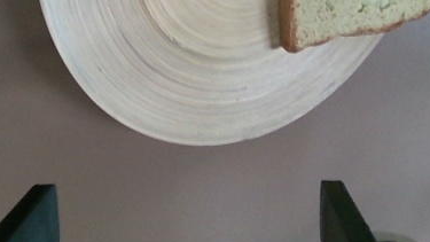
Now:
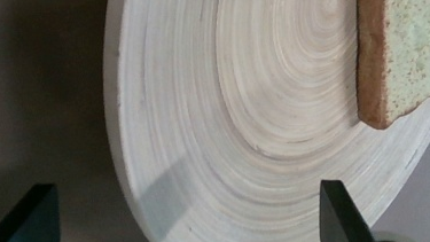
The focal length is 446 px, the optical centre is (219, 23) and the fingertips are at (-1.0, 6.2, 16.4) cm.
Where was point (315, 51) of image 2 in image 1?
out of view
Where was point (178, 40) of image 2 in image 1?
out of view
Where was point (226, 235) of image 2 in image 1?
[133, 88]
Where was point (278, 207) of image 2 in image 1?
[187, 87]
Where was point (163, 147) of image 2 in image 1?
[79, 7]
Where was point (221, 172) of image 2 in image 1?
[134, 44]
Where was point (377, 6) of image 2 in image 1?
out of view
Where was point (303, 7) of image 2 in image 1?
out of view
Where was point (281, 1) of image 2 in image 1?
out of view
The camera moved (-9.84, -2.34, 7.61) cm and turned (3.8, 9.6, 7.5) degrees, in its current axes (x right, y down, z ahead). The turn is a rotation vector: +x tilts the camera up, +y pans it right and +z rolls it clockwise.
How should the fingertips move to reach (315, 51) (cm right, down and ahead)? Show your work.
In image 1: out of view, so can't triangulate
Depth ~ 24.5 cm
Right of the camera = (x - centre x) * depth / focal length = (315 - 219) * 24.5 / 446 = 5.3 cm
Down from the camera = (y - centre y) * depth / focal length = (51 - 23) * 24.5 / 446 = 1.5 cm
Offset = (right, down, depth) - fingertips = (5.3, 1.5, 24.5) - (-1.0, 6.2, 16.4) = (6.3, -4.7, 8.1) cm
Between the fingers? no
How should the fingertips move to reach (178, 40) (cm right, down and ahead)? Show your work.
In image 1: out of view, so can't triangulate
Depth ~ 15.7 cm
Right of the camera = (x - centre x) * depth / focal length = (178 - 219) * 15.7 / 446 = -1.4 cm
Down from the camera = (y - centre y) * depth / focal length = (40 - 23) * 15.7 / 446 = 0.6 cm
Offset = (right, down, depth) - fingertips = (-1.4, 0.6, 15.7) - (-1.0, 6.2, 16.4) = (-0.4, -5.6, -0.7) cm
Between the fingers? no
